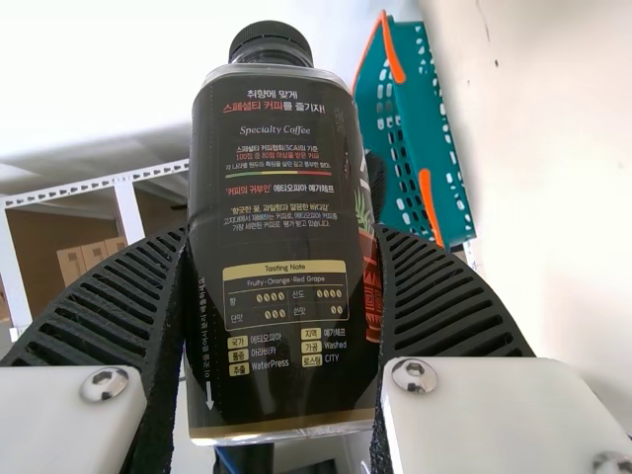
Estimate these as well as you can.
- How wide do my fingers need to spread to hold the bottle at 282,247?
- Maybe 49 millimeters.
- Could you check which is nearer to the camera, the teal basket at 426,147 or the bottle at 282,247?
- The bottle.
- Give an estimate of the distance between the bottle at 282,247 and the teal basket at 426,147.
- They're about 480 millimeters apart.
